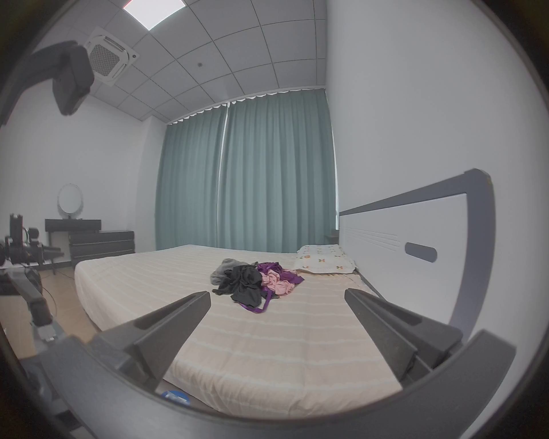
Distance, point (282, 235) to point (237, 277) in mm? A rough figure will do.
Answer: roughly 1280 mm
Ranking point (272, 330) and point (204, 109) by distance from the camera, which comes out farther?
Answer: Point (204, 109) sits farther back.
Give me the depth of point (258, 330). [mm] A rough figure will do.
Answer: The depth is 412 mm.
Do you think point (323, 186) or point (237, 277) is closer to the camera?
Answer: Closer: point (237, 277)
